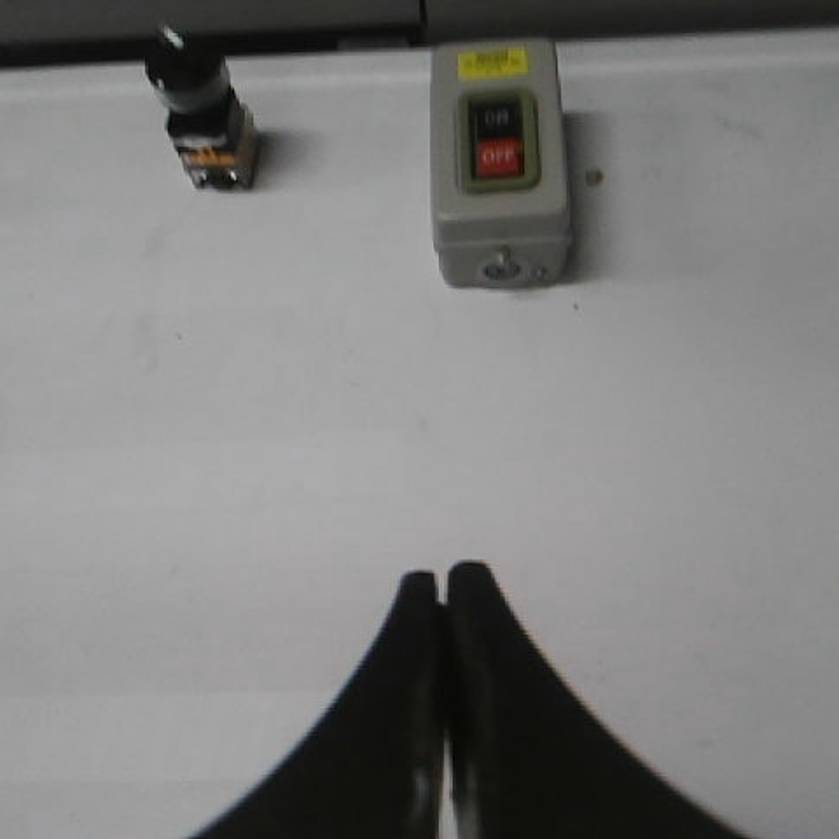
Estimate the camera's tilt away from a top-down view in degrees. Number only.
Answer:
27
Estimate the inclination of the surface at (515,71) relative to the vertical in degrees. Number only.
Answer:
88
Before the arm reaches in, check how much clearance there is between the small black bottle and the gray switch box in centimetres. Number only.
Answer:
9.1
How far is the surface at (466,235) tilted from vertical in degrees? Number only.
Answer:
5
